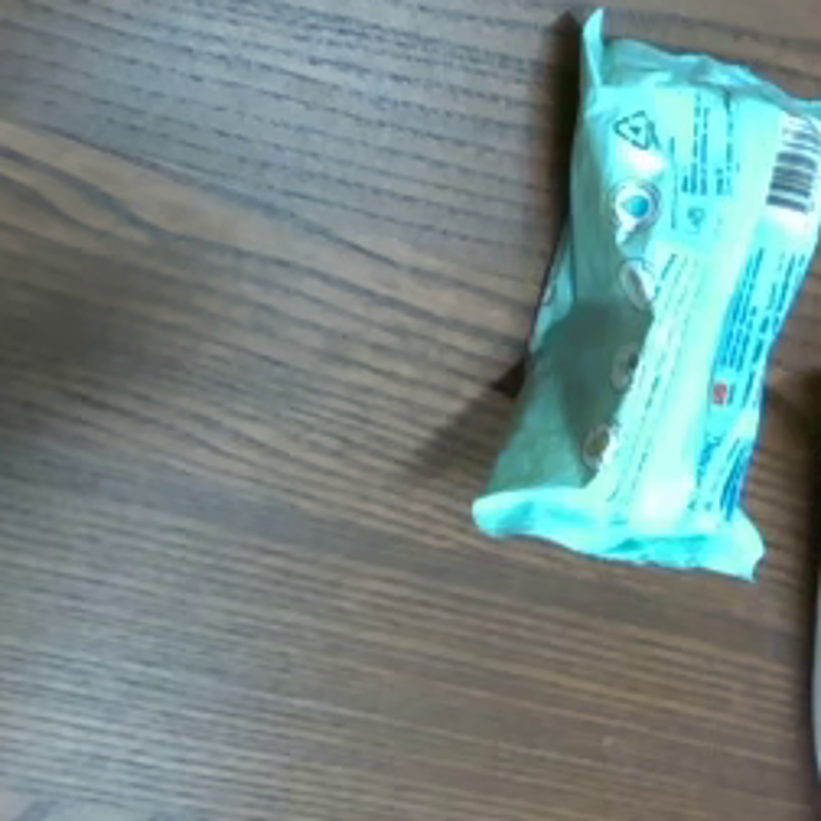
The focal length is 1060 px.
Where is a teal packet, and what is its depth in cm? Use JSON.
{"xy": [715, 161], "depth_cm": 24.0}
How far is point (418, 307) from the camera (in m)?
0.263
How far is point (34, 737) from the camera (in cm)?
26.4
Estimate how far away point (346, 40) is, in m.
0.244
